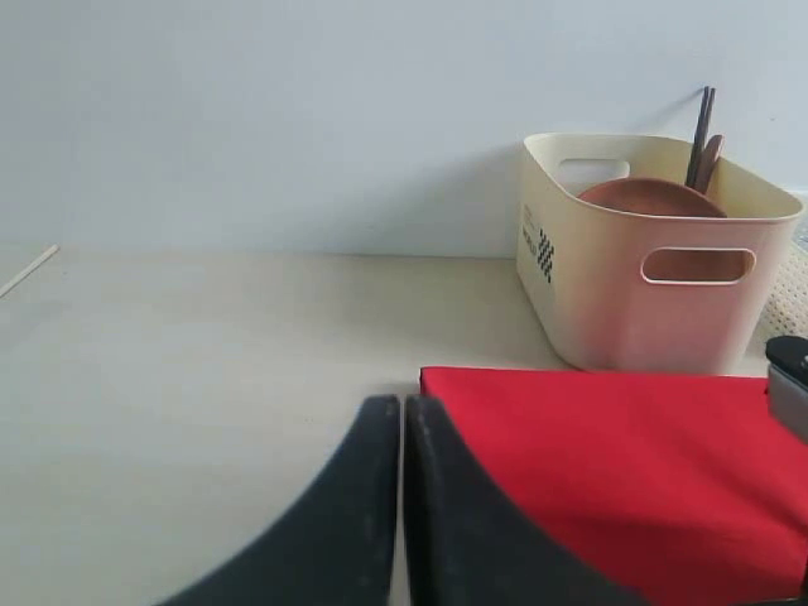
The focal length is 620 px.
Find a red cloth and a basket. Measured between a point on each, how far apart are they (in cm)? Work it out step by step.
Red cloth: pixel (669, 480), depth ≈ 35.3 cm
Basket: pixel (610, 318), depth ≈ 46.9 cm
Difference in the image plane ≈ 8.3 cm
Depth difference = 46.9 - 35.3 = 11.6 cm
Straight-line distance = √(difference in the image plane² + depth difference²) = √(8.3² + 11.6²) = 14.3 cm
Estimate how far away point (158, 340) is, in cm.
53.3
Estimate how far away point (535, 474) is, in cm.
35.5
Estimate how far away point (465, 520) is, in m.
0.07
